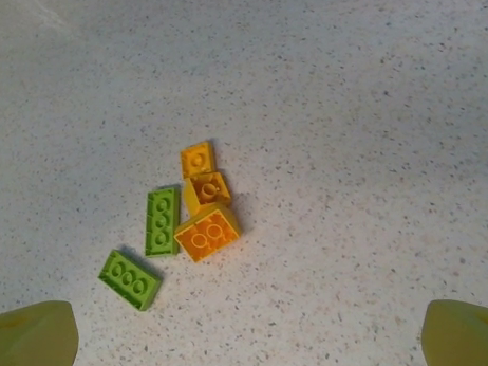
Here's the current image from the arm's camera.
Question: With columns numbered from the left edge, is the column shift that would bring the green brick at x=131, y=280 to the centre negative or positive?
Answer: positive

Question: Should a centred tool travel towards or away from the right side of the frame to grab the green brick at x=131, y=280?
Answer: away from

